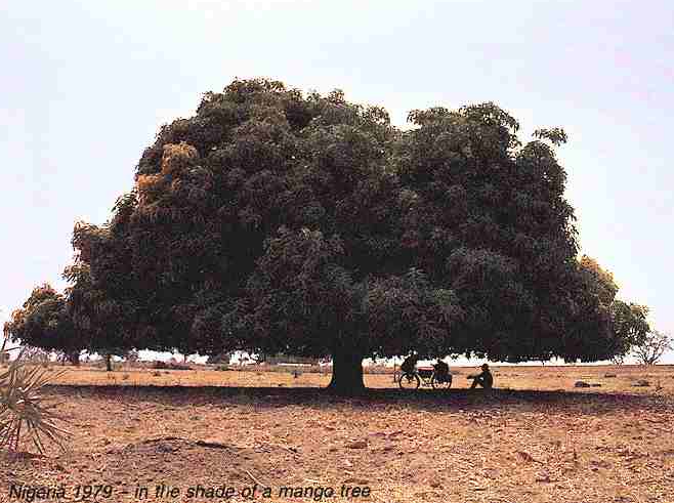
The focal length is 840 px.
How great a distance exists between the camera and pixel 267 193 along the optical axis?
27.7m

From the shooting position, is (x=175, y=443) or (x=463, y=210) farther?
(x=463, y=210)

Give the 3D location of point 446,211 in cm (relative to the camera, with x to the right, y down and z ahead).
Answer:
(357, -131, 2749)

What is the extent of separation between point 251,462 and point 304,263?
1121 centimetres

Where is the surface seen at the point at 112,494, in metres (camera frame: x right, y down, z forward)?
(-3.35, 3.61, 12.51)

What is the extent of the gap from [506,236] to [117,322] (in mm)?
13479

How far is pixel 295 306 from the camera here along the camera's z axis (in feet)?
84.3

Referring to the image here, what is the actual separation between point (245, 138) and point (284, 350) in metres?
7.38

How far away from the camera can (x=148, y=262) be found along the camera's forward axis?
29.0 metres

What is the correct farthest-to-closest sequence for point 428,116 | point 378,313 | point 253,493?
point 428,116
point 378,313
point 253,493

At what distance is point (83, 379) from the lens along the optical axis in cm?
4465

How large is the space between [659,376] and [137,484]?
2300 inches

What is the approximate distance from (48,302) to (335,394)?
11.9 meters

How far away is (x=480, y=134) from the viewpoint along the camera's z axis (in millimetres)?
28164

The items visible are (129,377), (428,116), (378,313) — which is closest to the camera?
(378,313)

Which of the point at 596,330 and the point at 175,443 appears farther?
the point at 596,330

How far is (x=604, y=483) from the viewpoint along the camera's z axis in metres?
14.1

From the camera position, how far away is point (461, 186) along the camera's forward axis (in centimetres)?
2751

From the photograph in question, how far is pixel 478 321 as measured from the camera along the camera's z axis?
2612 cm

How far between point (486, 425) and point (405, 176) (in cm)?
1102

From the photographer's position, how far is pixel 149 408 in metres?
23.5

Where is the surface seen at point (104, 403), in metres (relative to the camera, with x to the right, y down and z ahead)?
(-6.70, 4.38, 24.28)

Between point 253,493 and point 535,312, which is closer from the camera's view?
point 253,493
